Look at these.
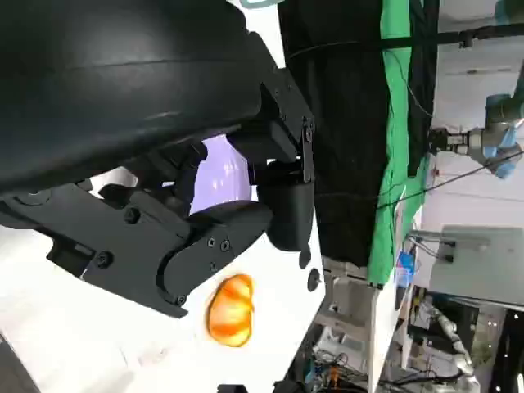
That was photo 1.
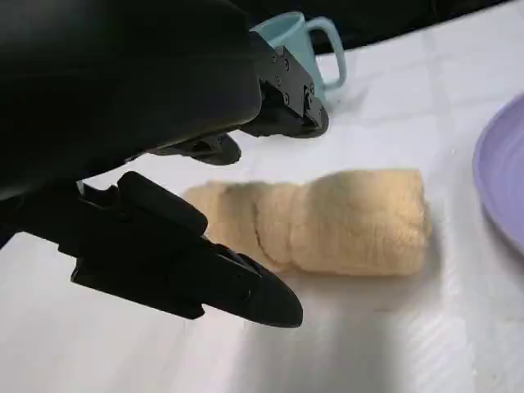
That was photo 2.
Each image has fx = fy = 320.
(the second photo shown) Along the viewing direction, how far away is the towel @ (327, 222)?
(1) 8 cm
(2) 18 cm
2
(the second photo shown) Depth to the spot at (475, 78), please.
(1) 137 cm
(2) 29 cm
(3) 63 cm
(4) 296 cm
2
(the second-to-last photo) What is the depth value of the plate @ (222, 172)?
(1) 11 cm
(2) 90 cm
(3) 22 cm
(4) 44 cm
4
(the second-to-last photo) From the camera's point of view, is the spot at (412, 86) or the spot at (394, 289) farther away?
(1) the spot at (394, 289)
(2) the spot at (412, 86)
1
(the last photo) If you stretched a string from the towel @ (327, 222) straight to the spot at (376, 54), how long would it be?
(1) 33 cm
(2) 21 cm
1
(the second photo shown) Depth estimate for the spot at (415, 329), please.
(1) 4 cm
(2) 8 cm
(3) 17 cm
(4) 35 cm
3
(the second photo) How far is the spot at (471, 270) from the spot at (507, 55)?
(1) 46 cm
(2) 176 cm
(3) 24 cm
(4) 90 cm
3
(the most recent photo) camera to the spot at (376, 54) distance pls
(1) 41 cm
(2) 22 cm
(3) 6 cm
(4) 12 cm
1
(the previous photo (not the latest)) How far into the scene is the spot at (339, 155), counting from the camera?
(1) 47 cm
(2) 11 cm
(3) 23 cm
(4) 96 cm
4
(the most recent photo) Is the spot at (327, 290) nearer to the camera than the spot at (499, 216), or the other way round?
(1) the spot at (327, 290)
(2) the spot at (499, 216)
2
